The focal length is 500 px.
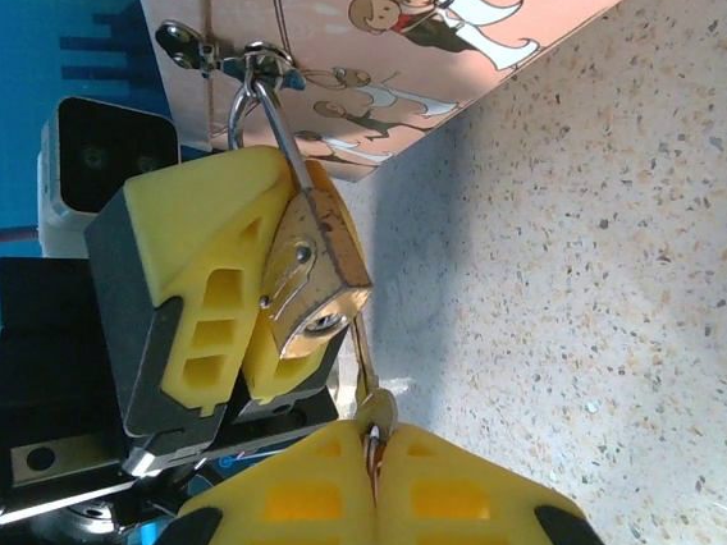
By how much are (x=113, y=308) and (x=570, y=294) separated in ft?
0.473

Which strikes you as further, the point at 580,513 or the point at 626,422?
the point at 626,422

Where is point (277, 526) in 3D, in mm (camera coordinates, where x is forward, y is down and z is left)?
(61, 31, 10)

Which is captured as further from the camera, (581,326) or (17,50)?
(17,50)

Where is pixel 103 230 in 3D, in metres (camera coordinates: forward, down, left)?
(0.127, -0.011, 0.066)

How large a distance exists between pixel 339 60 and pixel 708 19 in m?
0.090

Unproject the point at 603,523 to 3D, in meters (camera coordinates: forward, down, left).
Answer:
(0.169, 0.086, -0.082)

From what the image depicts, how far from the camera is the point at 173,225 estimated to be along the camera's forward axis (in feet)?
0.352

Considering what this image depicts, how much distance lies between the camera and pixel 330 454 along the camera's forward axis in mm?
79

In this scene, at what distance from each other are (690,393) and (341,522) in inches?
4.55

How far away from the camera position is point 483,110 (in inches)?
8.66

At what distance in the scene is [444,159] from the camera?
0.851 ft

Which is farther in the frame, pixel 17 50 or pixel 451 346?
pixel 17 50

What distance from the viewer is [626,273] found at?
150 millimetres

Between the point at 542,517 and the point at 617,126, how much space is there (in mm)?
127

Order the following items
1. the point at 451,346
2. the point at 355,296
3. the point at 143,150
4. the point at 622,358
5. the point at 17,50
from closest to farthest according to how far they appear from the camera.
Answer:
the point at 355,296
the point at 622,358
the point at 143,150
the point at 451,346
the point at 17,50

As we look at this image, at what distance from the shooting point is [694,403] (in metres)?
0.132

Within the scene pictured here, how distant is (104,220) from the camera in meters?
0.126

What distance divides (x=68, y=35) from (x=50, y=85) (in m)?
0.078

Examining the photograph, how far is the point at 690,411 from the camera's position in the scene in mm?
133

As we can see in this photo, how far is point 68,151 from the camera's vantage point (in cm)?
16.3

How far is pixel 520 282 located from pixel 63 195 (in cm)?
16.9

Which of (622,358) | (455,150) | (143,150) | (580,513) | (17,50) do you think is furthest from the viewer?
(17,50)
